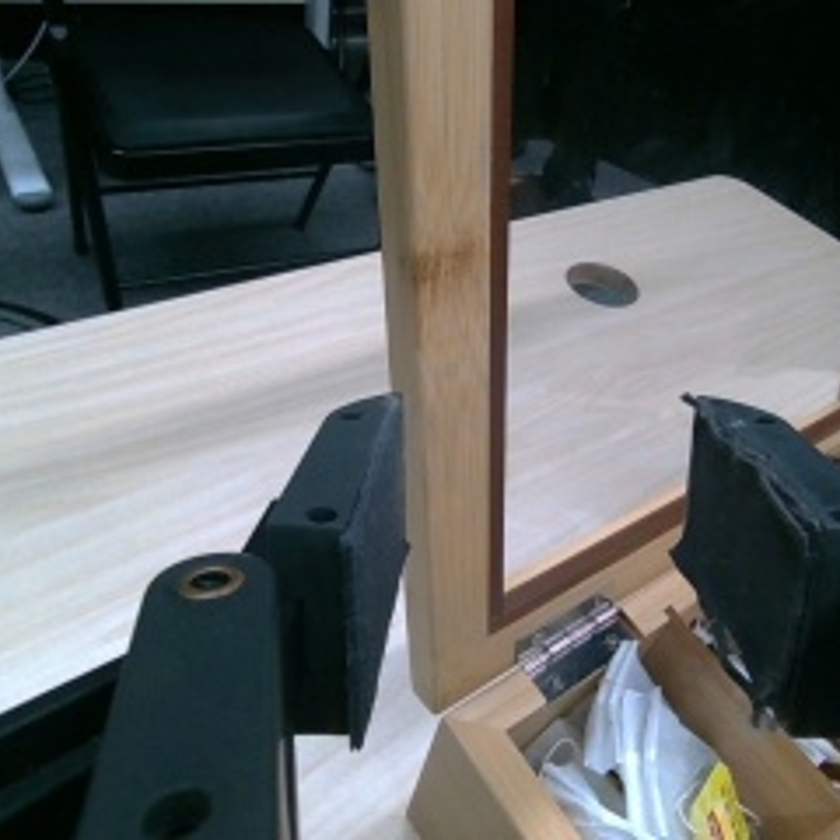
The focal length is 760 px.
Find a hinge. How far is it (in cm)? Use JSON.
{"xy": [565, 652], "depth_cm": 21.7}
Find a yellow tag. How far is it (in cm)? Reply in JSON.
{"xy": [719, 806], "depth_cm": 20.5}
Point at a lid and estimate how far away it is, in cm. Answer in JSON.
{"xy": [694, 288], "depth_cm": 21.1}
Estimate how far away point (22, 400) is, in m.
0.337
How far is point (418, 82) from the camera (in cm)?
12.6
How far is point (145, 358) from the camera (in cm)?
37.2
